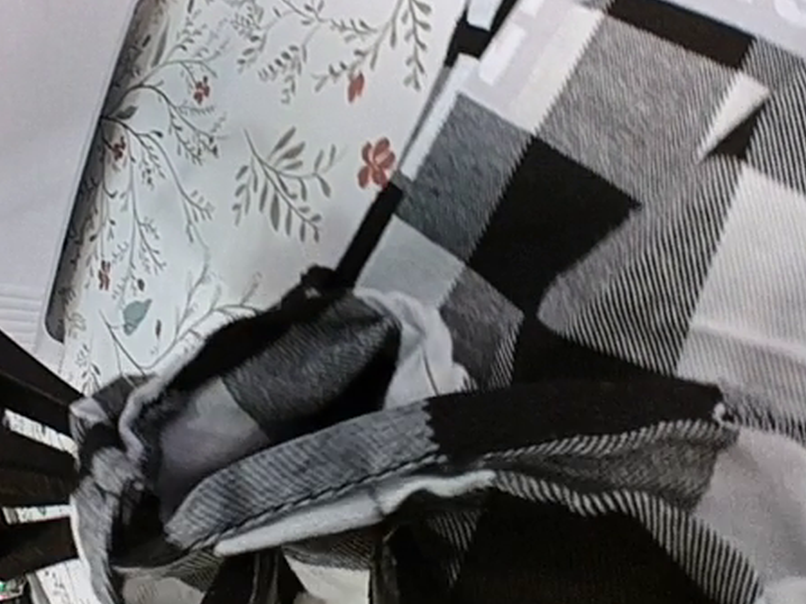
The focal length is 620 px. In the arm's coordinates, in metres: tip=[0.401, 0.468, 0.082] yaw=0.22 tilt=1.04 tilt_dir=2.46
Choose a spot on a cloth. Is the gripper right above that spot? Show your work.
Cloth: at (684, 309)
Where the gripper would land: (529, 480)
Offset right in the picture ≈ 0.052 m
Offset up in the picture ≈ 0.034 m
Picture right, in the arm's axes = (cos(yaw), sin(yaw)) = (cos(0.22), sin(0.22)) = (0.976, 0.218)
Picture up, in the arm's axes = (-sin(yaw), cos(yaw)) = (-0.218, 0.976)
Move = offset right × picture right + offset up × picture up = 0.052 × (0.976, 0.218) + 0.034 × (-0.218, 0.976) = (0.043, 0.045) m
Target = tip + move = (0.401, 0.468) + (0.043, 0.045) = (0.444, 0.513) m
Distance to move = √(0.043² + 0.045²) = 0.062 m
Lined up (within 0.02 m)? 0.062 ≥ 0.02, so no
